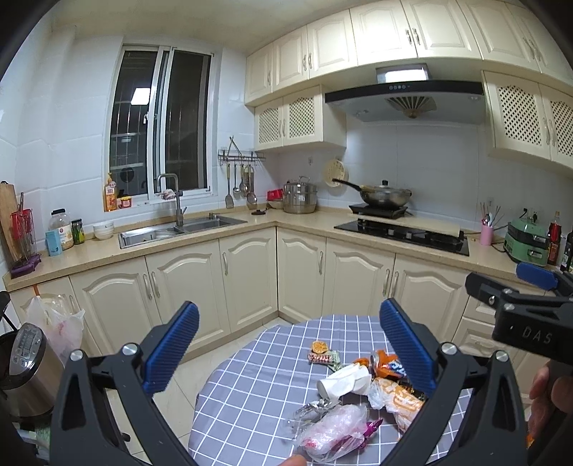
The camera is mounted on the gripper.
Looking at this photo, what's the depth of the point at (358, 149)?
1.52 m.
Looking at this photo, what's the depth of the point at (261, 288)?
1.49 m.
Looking at this photo, what's the depth of the point at (165, 186)?
1.46 m.
Looking at this photo, what's the depth of the point at (435, 205)?
1.21 m.
Looking at this photo, what's the depth of the point at (358, 170)?
1.56 m.
Looking at this photo, what's the depth of the point at (308, 91)?
1.34 m.
Distance, the point at (232, 104) to the point at (358, 170)?
1.21 m.
Tell me the distance between the camera and the point at (232, 104).
1.62 m.
